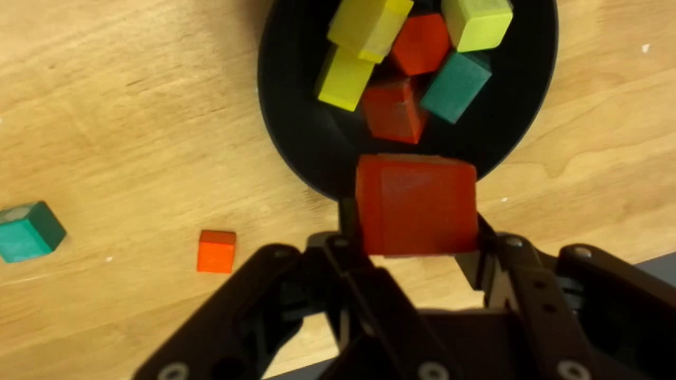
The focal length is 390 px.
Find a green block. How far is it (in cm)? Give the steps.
Position in the image: (456, 86)
Edges: (440, 70), (475, 96)
Size in pixels = sqrt((475 - 440)^2 + (96 - 70)^2) = 44 px
Actual size: about 2.8 cm
Distance = focal length * actual size / size in pixels = 390 * 2.8 / 44 = 24.8 cm
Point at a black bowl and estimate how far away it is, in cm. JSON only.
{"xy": [296, 132], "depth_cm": 24.9}
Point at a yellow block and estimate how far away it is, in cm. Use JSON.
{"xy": [344, 79], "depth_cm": 25.2}
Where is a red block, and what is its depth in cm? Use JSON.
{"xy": [423, 205], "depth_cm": 14.0}
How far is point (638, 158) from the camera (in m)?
0.35
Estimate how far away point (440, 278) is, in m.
0.40
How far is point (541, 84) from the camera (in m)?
0.23
